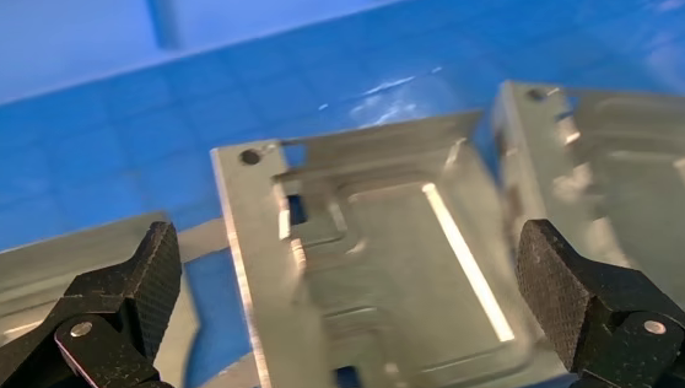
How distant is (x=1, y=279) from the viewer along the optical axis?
22.0 centimetres

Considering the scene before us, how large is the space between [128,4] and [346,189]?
0.521ft

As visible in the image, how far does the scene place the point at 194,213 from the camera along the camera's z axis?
0.843 feet

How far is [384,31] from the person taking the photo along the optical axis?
345 mm

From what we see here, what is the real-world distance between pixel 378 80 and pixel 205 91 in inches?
4.00

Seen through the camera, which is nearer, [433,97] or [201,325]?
[201,325]

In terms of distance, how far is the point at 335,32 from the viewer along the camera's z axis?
34.4 centimetres

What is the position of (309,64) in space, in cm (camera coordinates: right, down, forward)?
(-2.0, -7.9, 32.5)

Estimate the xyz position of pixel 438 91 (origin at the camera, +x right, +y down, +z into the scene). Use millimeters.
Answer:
(55, -59, 311)

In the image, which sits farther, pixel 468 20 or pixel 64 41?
pixel 468 20

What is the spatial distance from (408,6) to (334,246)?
0.20 m

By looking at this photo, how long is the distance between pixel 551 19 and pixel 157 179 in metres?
0.27

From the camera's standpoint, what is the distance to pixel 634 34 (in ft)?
1.11

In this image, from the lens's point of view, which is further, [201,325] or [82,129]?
[82,129]

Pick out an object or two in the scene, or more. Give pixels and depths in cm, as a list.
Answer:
- bracket (377, 280): 23.1 cm

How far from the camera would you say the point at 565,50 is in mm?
332

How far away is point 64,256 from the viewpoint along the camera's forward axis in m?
0.23

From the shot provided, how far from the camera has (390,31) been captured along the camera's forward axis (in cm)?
34.5
